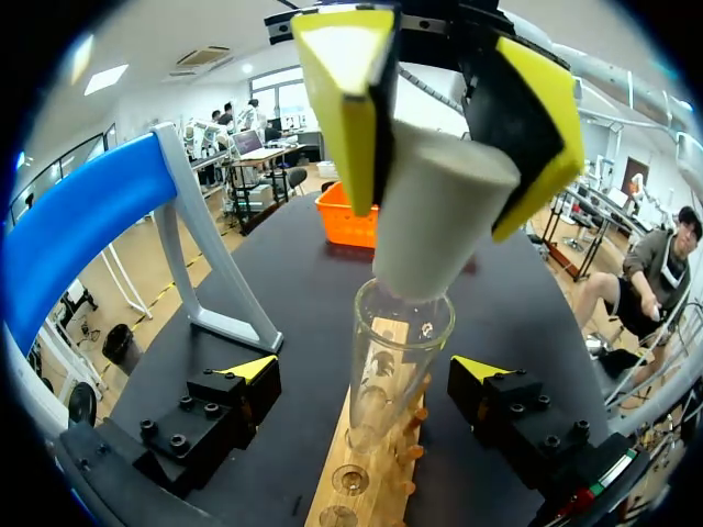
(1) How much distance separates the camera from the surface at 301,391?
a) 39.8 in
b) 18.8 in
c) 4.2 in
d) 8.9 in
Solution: d)
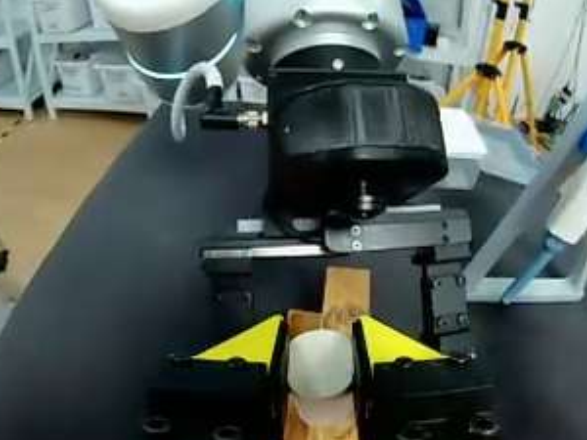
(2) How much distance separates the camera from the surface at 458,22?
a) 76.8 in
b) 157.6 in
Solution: a)
